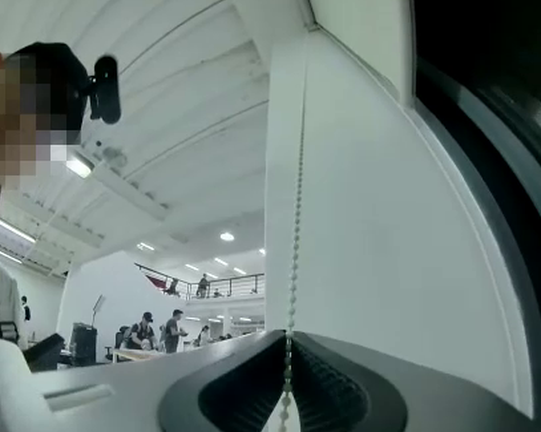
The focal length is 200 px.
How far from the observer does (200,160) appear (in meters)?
1.72

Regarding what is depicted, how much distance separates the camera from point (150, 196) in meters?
2.11

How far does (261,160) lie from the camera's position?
1.73 m

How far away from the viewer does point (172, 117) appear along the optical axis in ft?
4.51

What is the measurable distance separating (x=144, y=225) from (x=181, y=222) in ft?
2.13

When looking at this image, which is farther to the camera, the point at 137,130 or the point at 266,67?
the point at 137,130

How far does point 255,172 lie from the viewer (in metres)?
1.84

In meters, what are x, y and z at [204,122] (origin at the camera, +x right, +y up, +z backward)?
(-0.497, 0.692, -1.426)

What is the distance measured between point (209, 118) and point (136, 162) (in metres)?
0.88

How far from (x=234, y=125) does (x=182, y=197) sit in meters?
1.08

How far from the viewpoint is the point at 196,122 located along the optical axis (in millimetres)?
1427

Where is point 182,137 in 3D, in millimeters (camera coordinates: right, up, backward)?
(-700, 629, -1525)

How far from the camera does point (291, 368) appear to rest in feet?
0.28

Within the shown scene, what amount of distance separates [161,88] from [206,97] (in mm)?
316

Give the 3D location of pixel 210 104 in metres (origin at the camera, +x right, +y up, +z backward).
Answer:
(-0.421, 0.776, -1.310)

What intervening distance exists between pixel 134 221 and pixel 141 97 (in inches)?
68.85

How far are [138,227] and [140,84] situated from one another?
1.80 meters

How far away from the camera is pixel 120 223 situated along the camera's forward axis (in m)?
2.54

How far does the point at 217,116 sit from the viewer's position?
138.6cm
